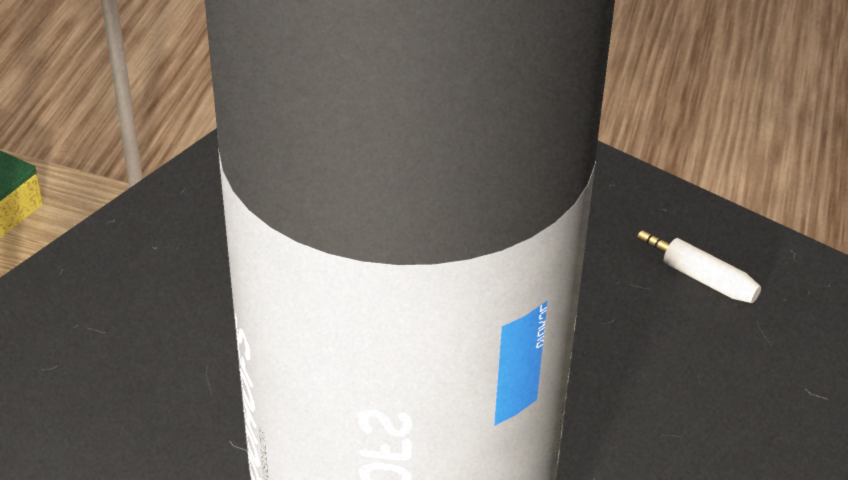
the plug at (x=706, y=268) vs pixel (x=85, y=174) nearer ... the plug at (x=706, y=268)
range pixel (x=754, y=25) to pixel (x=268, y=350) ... 94.7cm
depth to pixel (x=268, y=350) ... 34.9cm
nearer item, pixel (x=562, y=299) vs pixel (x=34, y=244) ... pixel (x=562, y=299)
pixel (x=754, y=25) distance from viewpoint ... 122.0cm
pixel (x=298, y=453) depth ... 36.6cm
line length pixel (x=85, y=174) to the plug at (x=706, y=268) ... 62.9cm
